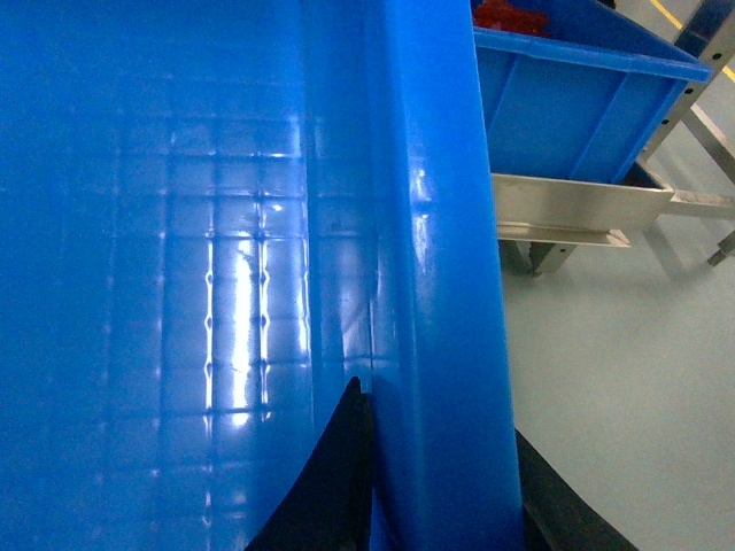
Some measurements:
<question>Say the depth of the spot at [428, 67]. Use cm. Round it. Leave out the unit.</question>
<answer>7</answer>
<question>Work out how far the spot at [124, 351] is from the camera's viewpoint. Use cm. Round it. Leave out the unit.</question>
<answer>20</answer>
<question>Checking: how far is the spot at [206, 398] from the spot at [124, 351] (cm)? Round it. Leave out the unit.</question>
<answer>4</answer>
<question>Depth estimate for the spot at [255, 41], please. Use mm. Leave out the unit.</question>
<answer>245</answer>
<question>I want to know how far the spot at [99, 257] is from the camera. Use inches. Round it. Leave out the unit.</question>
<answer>8</answer>
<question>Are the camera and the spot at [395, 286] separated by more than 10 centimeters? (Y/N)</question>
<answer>N</answer>
